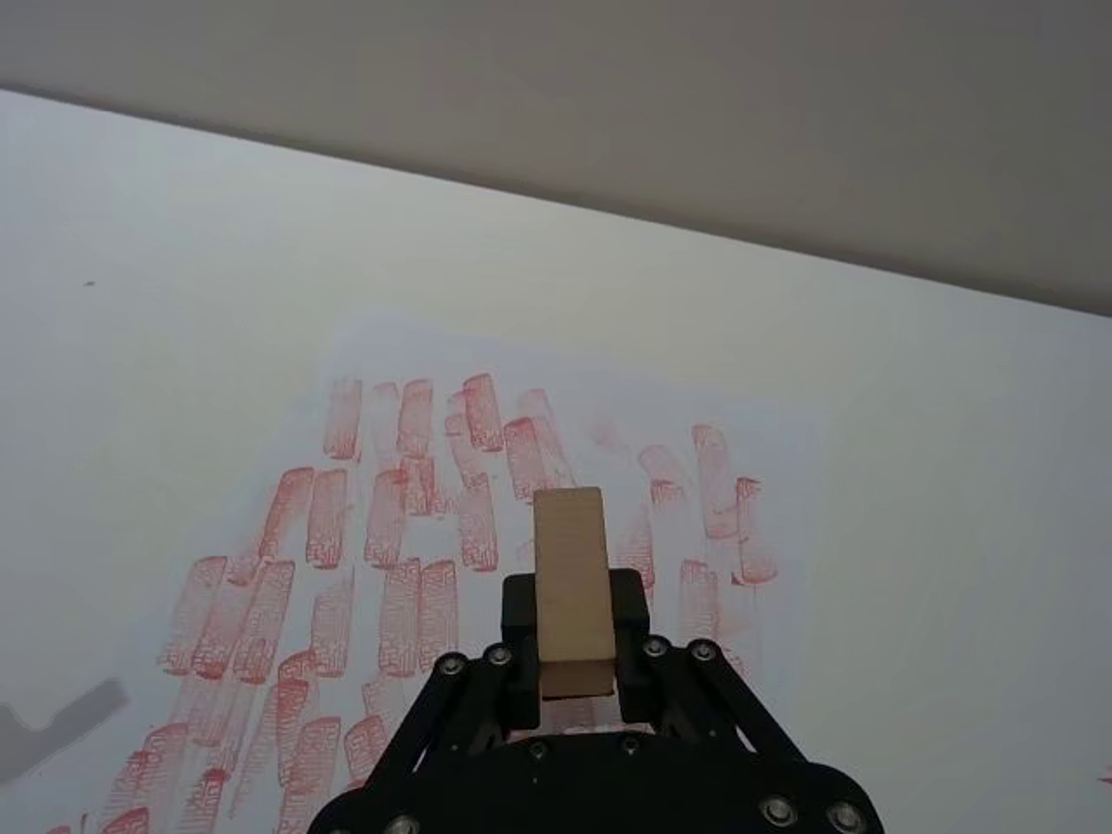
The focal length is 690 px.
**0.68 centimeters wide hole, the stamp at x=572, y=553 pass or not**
No.

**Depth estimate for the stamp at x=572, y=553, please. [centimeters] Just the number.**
16.5

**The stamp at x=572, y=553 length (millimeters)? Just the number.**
49

